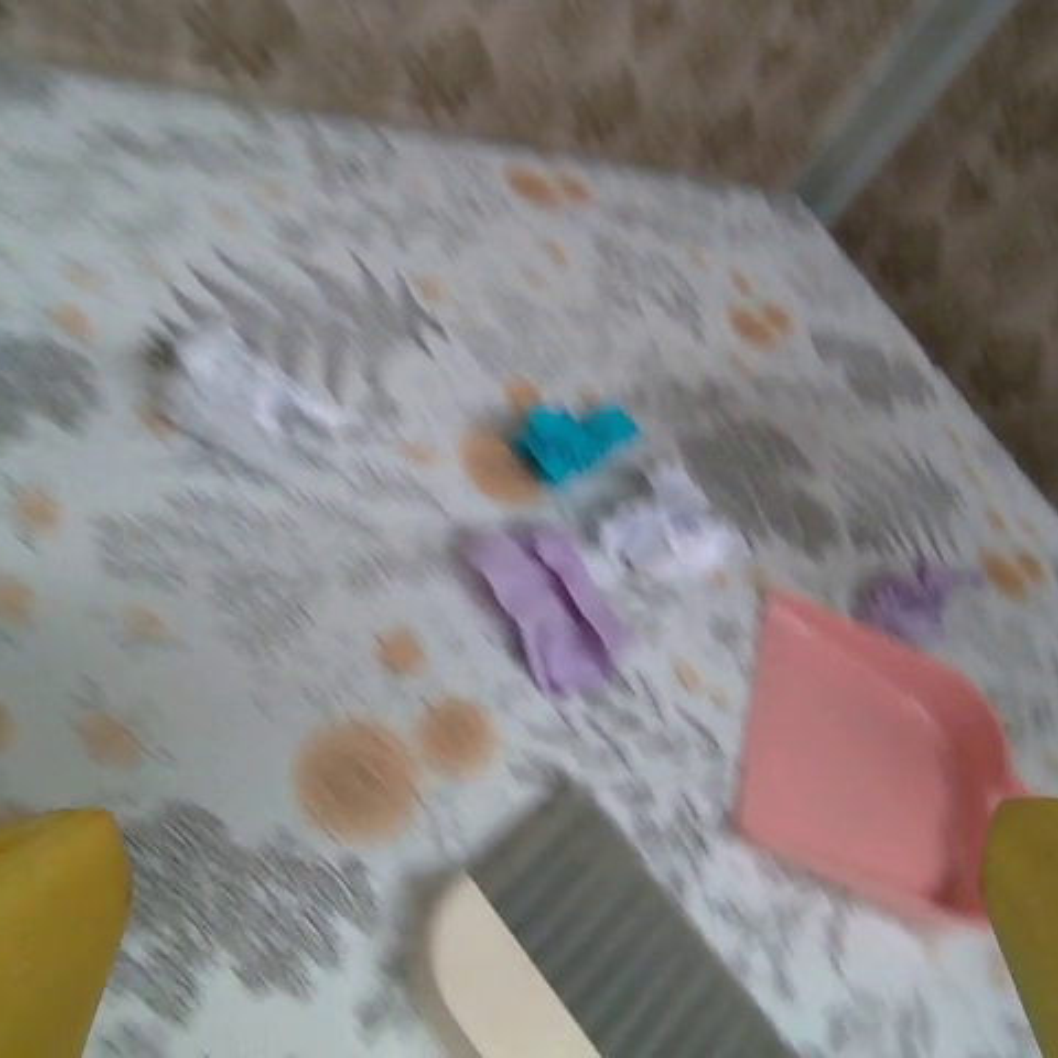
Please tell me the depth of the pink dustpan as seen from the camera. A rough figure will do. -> The depth is 40 centimeters.
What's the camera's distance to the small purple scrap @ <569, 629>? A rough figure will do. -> Maybe 35 centimeters.
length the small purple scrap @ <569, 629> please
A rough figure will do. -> It's 7 centimeters long.
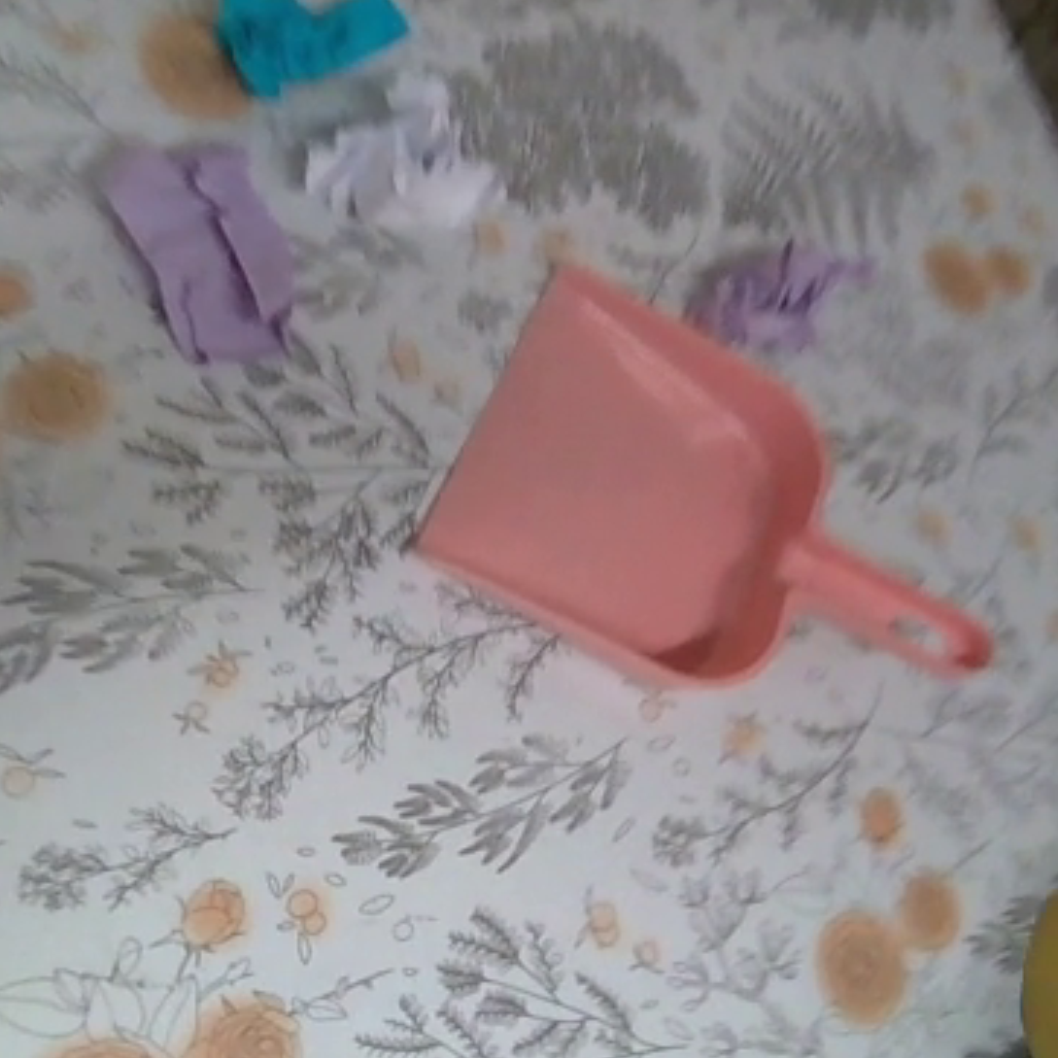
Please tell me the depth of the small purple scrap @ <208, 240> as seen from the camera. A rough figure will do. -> The depth is 37 centimeters.
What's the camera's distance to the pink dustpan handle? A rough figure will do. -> Maybe 42 centimeters.
